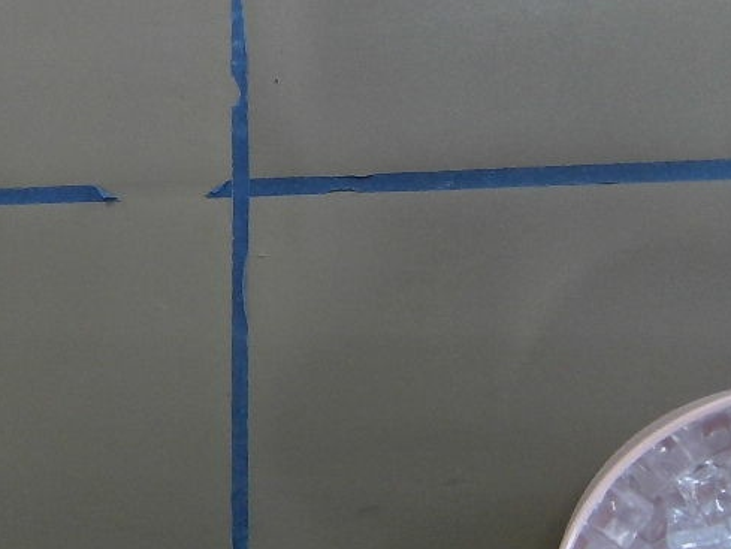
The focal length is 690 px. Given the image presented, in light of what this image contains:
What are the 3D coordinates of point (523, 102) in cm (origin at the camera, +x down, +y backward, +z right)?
(-8.8, -35.1, 8.1)

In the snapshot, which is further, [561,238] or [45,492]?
[45,492]

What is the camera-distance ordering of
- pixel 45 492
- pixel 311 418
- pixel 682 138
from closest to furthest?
pixel 682 138, pixel 311 418, pixel 45 492

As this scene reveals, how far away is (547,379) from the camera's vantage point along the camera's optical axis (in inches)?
13.81

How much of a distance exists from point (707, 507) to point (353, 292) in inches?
7.38

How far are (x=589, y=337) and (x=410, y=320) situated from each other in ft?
0.294

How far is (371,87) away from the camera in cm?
36.4

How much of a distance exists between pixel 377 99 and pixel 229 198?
9.7 centimetres

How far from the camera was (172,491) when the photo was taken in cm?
38.8

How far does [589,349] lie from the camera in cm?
34.7

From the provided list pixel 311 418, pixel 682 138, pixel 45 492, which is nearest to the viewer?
pixel 682 138

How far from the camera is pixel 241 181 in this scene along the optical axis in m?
0.378

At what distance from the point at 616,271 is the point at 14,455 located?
0.352 meters

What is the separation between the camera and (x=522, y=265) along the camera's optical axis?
13.87 inches

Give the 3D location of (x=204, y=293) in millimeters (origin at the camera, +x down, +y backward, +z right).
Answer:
(11, -383, -90)

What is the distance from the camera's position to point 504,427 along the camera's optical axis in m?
0.355

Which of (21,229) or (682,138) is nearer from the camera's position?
(682,138)

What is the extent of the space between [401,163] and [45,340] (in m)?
0.229

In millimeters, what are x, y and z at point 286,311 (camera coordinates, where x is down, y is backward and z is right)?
(20, -375, -43)

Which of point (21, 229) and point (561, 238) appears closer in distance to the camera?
point (561, 238)

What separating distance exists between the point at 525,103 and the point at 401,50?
0.071 meters

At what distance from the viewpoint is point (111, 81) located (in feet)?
1.281

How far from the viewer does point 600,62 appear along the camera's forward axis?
344 millimetres
